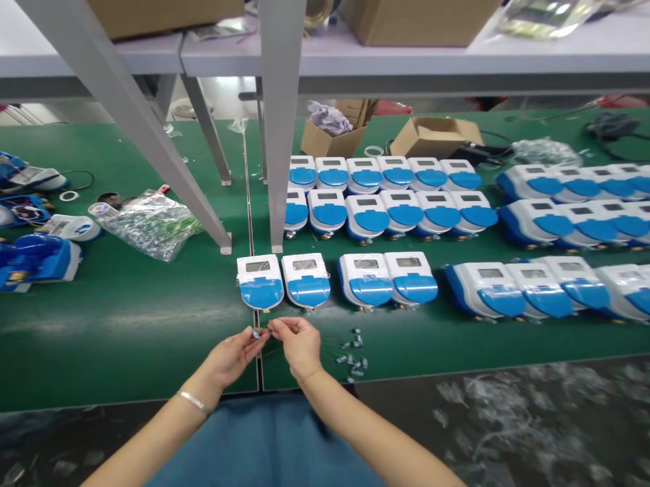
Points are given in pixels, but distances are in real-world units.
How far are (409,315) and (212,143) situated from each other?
75.3 centimetres

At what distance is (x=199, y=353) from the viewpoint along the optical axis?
0.428 m

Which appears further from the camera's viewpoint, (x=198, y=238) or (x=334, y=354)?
(x=198, y=238)

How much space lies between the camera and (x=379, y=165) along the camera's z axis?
0.684 meters

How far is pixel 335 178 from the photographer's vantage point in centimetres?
63.5

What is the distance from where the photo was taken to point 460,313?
0.580 metres

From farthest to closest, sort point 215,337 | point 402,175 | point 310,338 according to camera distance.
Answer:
point 402,175 > point 215,337 > point 310,338

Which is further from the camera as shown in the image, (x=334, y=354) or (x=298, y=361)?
(x=334, y=354)

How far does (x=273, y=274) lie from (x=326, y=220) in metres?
0.224

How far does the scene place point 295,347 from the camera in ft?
1.142

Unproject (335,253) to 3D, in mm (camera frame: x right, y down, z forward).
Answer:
(24, 34, 607)

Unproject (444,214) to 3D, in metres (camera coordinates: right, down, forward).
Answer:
(0.289, -0.098, 0.623)

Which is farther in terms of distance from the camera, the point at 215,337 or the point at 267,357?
the point at 267,357

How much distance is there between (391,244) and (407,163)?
32.2 centimetres

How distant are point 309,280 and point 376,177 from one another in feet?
1.454

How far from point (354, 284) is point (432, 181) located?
467 mm

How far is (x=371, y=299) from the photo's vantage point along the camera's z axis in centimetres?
46.5

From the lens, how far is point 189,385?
0.282m

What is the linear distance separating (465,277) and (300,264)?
361 mm

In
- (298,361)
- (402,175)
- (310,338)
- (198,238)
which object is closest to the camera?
(298,361)

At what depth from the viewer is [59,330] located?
375 mm

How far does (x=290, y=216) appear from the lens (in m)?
0.538

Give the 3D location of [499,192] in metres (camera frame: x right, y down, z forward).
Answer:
(0.564, -0.225, 0.869)
